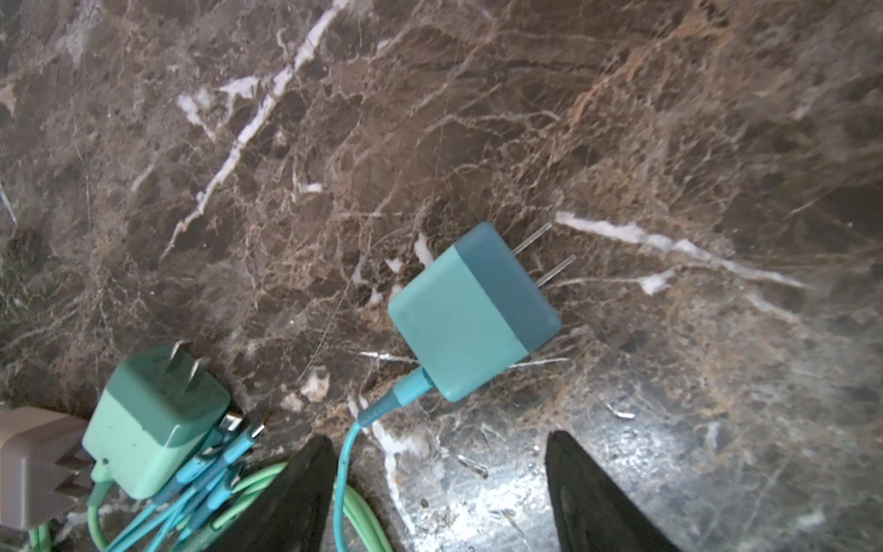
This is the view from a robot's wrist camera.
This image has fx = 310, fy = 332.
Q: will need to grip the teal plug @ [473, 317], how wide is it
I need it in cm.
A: 4.5 cm
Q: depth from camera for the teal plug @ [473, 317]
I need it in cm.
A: 9.9 cm
